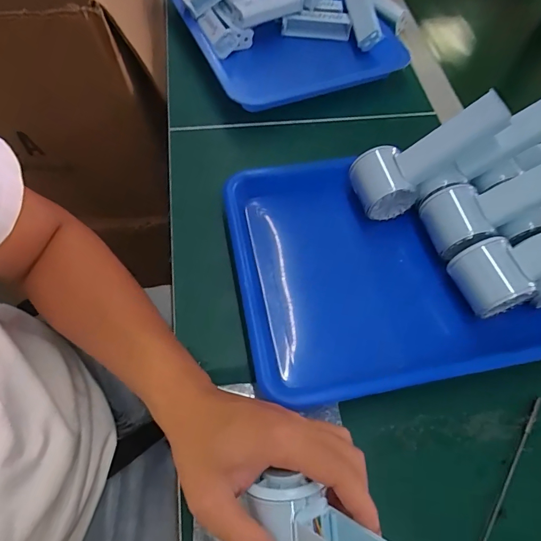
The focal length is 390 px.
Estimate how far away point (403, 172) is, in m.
0.37
